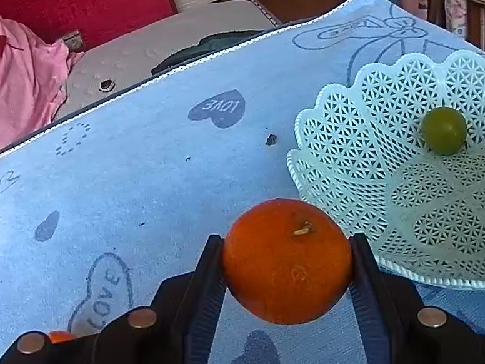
The orange is roughly 0.037 m across.
The green tomato appears at a camera distance of 0.256 m.
The mint lattice basket at (466, 228) and the green tomato at (444, 129) are 0.075 m apart.
Weighing the mint lattice basket against the blue towel for camera distance, the nearer is the mint lattice basket.
Along the camera's viewing axis, the orange is 0.098 m out.
